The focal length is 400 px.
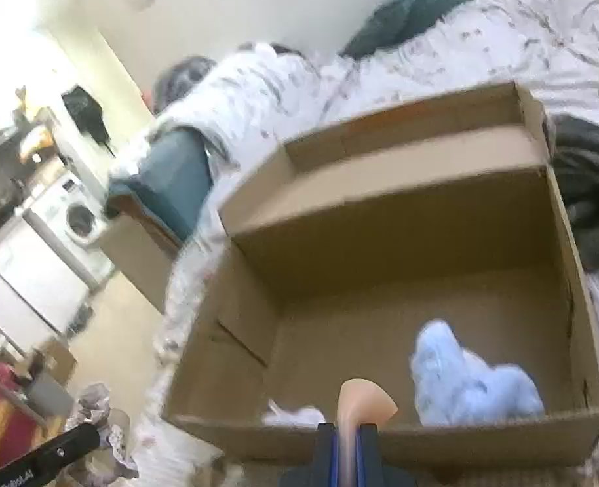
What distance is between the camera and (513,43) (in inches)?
37.07

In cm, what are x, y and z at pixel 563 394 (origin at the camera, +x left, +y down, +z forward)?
(-18.1, 9.6, 22.0)

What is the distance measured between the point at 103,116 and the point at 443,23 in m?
3.04

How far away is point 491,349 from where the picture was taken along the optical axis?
0.28 meters

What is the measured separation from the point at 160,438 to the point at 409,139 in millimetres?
439

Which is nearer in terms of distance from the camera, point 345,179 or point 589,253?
point 589,253

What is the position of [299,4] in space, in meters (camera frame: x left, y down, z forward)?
(0.033, -1.036, 1.517)

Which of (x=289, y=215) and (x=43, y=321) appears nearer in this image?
(x=289, y=215)

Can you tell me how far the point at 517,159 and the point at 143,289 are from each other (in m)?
1.10

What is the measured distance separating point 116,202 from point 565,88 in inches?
31.86

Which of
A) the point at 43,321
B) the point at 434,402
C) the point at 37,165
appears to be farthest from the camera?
the point at 37,165

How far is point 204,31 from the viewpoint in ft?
5.35

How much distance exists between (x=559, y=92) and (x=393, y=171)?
0.48 meters

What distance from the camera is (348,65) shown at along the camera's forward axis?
1343mm

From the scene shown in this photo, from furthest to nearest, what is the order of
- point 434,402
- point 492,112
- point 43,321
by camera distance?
point 43,321
point 492,112
point 434,402

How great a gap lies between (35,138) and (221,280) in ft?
10.70

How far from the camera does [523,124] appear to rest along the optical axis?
0.37 m

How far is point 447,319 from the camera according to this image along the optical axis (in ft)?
1.04

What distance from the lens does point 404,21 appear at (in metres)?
1.30

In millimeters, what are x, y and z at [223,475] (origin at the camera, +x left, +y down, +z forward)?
(71, 195, 302)

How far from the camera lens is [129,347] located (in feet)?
5.92

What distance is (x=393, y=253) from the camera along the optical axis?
34.7 cm
